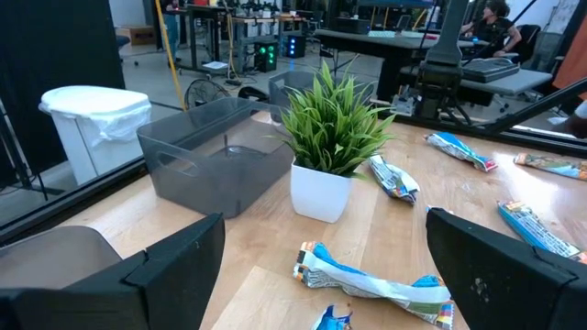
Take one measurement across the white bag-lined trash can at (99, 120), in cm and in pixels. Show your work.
Actual size ≈ 45.0 cm
Opposite edges: (61, 139), (147, 98)
Apparent size = sqrt((147 - 61)^2 + (139 - 98)^2) = 95 px
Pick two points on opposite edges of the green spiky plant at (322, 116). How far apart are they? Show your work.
Actual size ≈ 10.5 cm
Opposite edges: (292, 90), (369, 156)
Apparent size = sqrt((369 - 292)^2 + (156 - 90)^2) = 101 px
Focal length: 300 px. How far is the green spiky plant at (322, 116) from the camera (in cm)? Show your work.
Depth = focal length * actual size / apparent size = 300 * 10.5 / 101 = 31.2 cm
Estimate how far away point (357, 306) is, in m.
0.25
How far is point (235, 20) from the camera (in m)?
4.39
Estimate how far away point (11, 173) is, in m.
1.67
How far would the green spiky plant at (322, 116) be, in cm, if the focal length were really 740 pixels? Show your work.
Depth = focal length * actual size / apparent size = 740 * 10.5 / 101 = 76.9 cm
